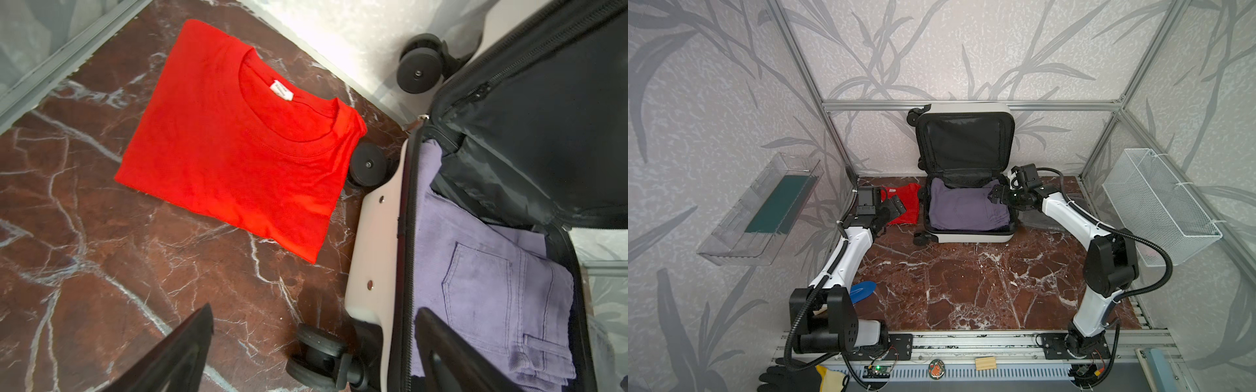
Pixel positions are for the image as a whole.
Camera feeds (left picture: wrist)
Edge to edge, how wide is the folded red T-shirt located at x=238, y=146?
Around 24.2cm.

depth of the folded red T-shirt located at x=238, y=146
Around 26.2cm.

